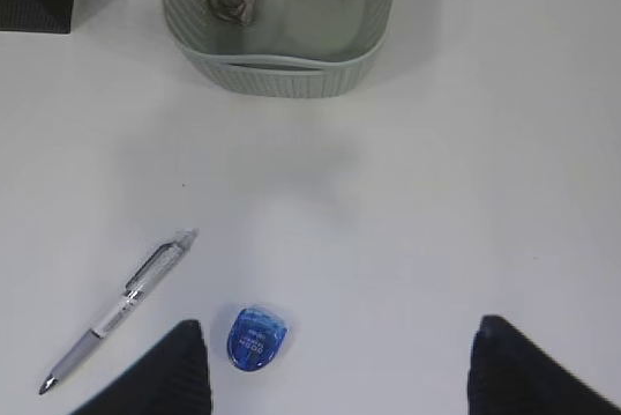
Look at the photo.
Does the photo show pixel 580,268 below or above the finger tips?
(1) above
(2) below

(1)

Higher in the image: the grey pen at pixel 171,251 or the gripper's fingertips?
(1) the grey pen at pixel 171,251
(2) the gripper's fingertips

(1)

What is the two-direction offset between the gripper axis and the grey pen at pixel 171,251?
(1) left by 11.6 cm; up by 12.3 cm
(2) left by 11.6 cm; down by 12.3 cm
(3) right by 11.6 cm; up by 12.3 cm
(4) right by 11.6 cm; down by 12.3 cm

(2)

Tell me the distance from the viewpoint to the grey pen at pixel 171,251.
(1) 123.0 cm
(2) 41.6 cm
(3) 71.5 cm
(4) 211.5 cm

(2)

